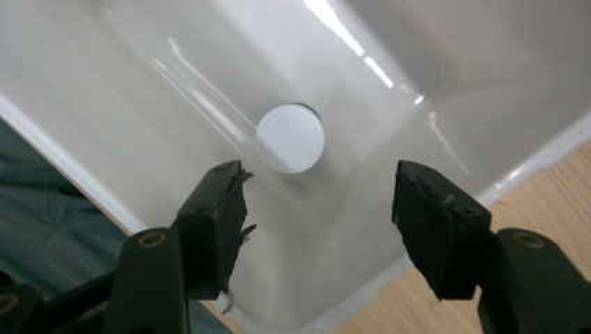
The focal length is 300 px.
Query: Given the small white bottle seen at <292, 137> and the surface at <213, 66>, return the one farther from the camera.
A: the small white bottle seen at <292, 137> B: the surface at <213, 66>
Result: B
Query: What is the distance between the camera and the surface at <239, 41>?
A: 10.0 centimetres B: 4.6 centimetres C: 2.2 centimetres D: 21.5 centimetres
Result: D
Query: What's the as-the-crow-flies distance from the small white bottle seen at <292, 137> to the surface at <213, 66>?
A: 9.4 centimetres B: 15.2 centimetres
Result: A
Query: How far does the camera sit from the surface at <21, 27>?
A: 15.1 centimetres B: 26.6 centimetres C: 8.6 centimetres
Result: A
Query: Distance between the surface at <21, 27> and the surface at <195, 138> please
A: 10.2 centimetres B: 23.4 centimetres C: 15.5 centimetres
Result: A
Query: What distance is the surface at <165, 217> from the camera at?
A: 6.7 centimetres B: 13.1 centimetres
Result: B
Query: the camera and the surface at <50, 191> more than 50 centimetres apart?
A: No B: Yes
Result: A
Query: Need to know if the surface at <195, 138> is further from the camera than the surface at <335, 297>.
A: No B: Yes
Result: B
